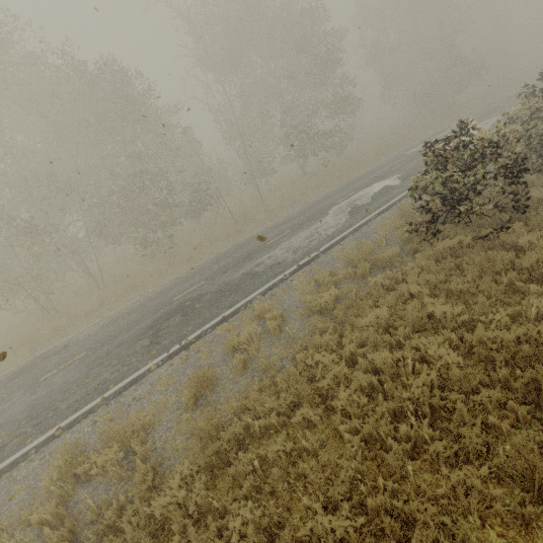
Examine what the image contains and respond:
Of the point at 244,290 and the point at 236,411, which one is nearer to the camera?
the point at 236,411

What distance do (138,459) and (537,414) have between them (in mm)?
6442

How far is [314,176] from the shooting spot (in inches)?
1141

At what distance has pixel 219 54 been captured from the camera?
865 inches

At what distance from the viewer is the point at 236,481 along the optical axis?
17.2 ft

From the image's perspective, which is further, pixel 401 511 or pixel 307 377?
pixel 307 377

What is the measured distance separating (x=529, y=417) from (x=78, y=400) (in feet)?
32.6

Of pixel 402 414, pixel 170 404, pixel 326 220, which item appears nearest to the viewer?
pixel 402 414

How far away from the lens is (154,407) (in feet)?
24.3

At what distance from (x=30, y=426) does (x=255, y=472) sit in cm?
691

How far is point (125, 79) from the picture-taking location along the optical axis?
18448 millimetres

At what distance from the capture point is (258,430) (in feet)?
18.8

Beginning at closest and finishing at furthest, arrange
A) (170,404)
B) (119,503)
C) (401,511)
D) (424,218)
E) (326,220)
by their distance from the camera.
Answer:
(401,511), (119,503), (170,404), (424,218), (326,220)

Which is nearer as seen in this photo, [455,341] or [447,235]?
[455,341]

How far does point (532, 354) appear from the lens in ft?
15.8

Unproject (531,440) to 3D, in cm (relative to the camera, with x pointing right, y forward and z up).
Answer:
(337, 409, -219)

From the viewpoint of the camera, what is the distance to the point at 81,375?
32.5 ft

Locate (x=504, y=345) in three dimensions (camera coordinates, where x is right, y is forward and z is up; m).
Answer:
(4.07, 5.49, -1.28)

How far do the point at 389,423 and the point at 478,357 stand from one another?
2060 mm

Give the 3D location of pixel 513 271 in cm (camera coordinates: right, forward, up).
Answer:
(562, 725, 2)

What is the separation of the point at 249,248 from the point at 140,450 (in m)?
10.6

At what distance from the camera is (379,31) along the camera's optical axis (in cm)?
3322
